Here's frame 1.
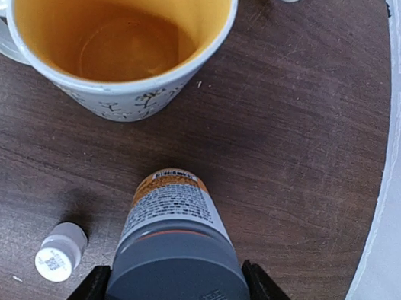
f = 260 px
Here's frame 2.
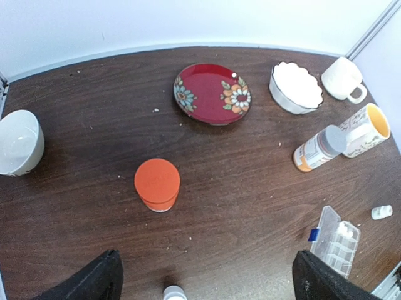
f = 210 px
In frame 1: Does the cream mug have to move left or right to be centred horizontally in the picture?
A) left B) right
B

